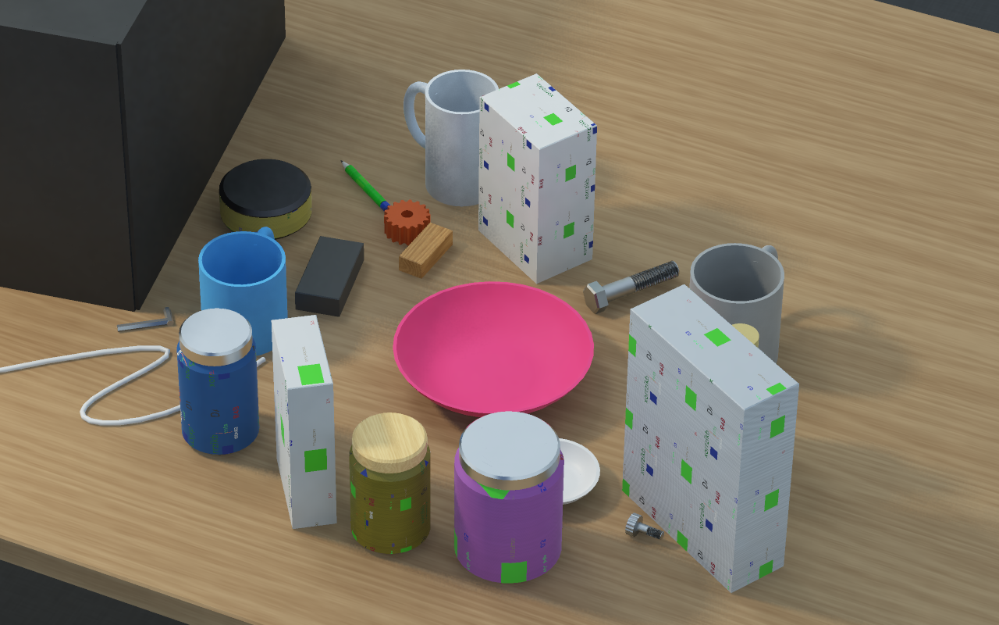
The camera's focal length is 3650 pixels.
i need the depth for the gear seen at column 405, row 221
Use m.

3.34 m

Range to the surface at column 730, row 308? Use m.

3.15 m

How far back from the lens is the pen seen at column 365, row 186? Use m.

3.40 m

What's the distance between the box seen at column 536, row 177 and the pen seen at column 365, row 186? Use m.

0.23 m

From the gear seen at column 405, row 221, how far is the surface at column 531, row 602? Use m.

0.48 m

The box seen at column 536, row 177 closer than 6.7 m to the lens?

yep

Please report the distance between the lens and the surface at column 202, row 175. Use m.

3.40 m

